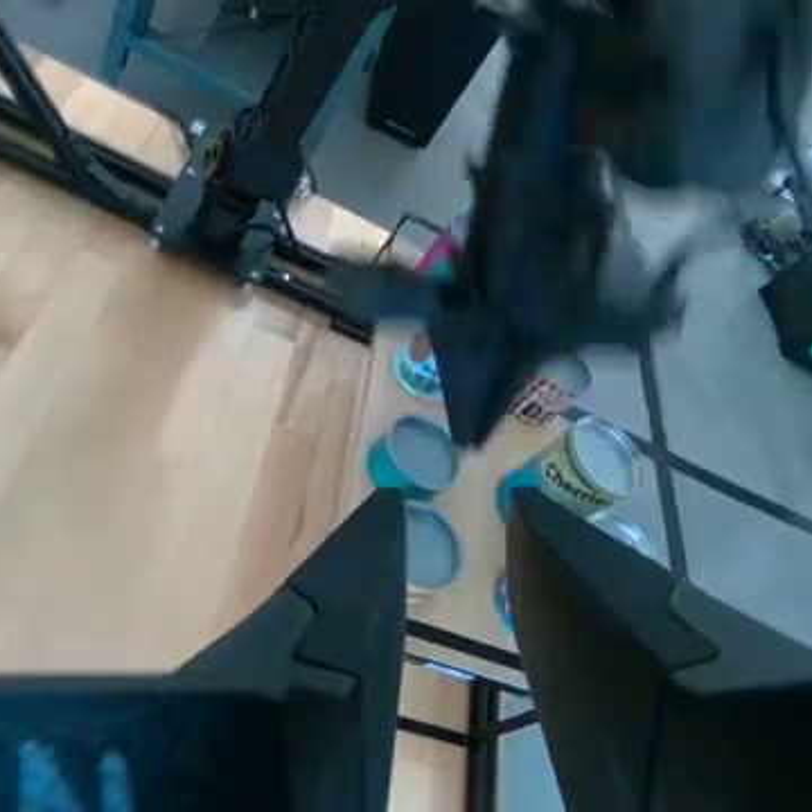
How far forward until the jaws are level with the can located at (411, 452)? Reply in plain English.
In the pointing direction, the distance still to close between the jaws and the can located at (411, 452) is 39.3 centimetres.
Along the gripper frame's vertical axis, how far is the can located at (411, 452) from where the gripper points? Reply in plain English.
The TCP, moving up or down in the gripper frame to center on the can located at (411, 452), needs to go 16.9 centimetres down.
